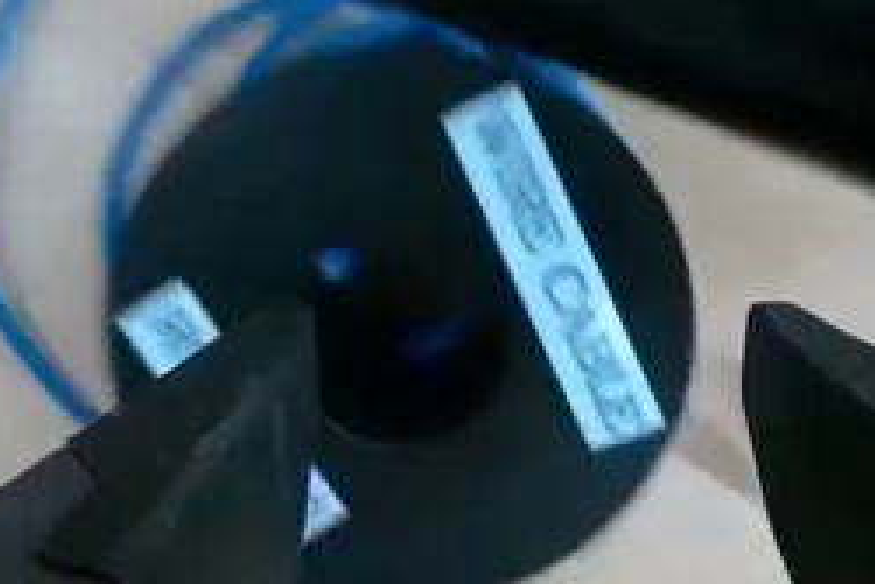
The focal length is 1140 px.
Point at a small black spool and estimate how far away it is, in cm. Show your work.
Pixel: (313, 180)
Endpoints: (268, 78), (584, 540)
Size in the image = sqrt((584 - 268)^2 + (540 - 78)^2) = 560 px
True size: about 6.7 cm
Depth = focal length * true size / size in the image = 1140 * 6.7 / 560 = 13.6 cm
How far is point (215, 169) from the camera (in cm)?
14.0
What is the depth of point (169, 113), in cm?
15.4
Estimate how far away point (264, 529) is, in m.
0.086
